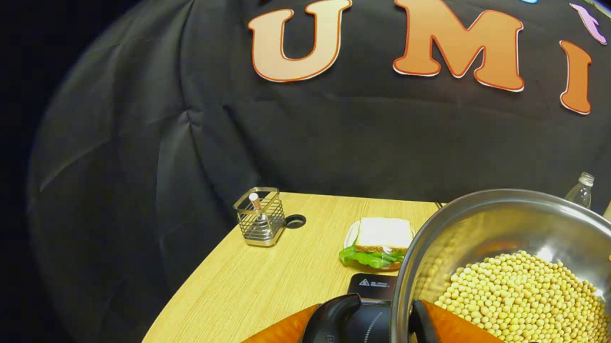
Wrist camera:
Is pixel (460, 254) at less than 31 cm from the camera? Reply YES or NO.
YES
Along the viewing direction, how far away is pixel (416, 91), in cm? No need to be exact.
49 cm
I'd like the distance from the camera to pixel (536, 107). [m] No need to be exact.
0.35 m
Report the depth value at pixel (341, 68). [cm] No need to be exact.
53 cm
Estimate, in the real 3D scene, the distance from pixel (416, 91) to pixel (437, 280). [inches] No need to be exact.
20 in
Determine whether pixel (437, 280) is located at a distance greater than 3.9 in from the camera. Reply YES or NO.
YES
